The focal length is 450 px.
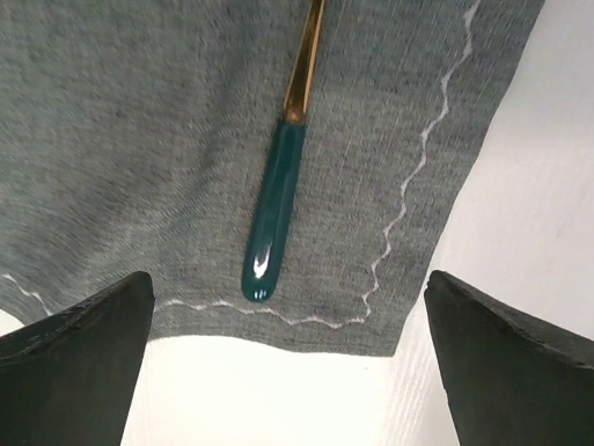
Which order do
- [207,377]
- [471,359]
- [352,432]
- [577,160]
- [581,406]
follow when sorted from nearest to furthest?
[581,406]
[471,359]
[577,160]
[207,377]
[352,432]

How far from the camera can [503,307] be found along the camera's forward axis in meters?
0.108

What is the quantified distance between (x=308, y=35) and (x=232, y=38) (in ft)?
0.087

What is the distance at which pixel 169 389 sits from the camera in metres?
0.251

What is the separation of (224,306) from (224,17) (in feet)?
0.422

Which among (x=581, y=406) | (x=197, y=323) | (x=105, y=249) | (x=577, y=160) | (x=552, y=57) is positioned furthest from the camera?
(x=197, y=323)

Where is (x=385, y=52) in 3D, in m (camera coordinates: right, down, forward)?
(0.031, -0.060, 0.160)

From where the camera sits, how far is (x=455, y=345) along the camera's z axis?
12.2 cm

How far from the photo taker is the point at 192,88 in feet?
0.545

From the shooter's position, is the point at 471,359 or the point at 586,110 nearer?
the point at 471,359

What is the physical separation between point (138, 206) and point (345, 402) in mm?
158

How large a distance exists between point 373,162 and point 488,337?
95 mm

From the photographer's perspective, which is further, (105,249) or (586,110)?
(105,249)

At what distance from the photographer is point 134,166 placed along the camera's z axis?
18.2 cm

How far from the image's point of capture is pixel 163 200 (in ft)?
0.620

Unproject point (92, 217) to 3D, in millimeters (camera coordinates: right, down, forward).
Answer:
(-88, -2, 194)

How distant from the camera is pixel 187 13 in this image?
153mm

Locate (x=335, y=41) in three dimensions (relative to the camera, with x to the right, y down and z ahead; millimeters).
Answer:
(13, -63, 158)

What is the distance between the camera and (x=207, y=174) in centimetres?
18.4

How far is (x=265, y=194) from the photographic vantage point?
18.2 centimetres

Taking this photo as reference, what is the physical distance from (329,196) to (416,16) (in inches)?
2.90

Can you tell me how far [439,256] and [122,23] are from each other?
159 millimetres

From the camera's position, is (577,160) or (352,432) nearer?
(577,160)
